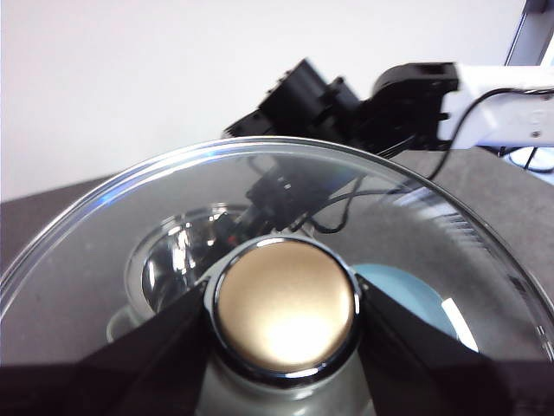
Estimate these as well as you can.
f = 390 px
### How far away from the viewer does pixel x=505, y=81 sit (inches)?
about 12.6 inches

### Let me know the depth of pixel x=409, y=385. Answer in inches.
about 3.3 inches

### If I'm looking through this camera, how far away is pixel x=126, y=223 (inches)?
about 7.1 inches

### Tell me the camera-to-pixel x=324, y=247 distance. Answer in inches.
about 4.5 inches

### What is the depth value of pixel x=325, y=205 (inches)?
about 8.2 inches

